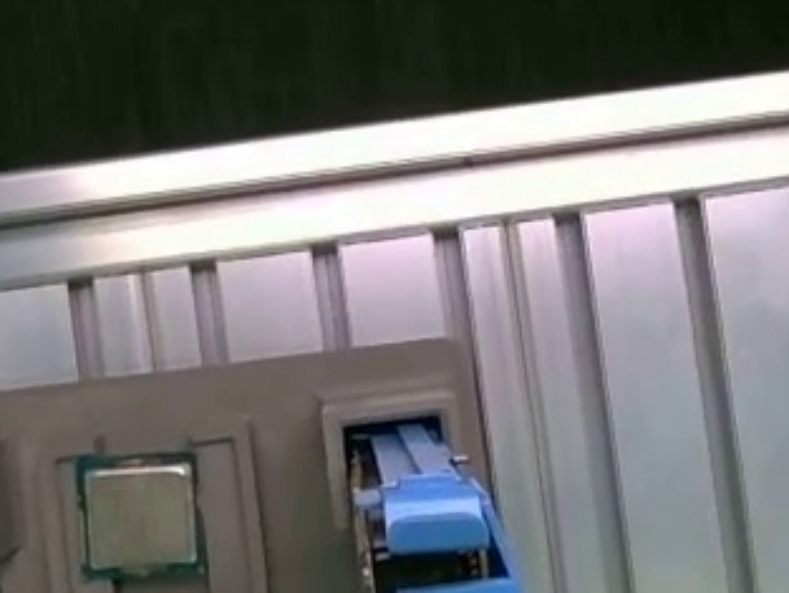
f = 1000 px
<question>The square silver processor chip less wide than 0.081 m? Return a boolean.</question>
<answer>true</answer>
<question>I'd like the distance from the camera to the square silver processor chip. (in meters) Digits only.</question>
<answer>0.298</answer>
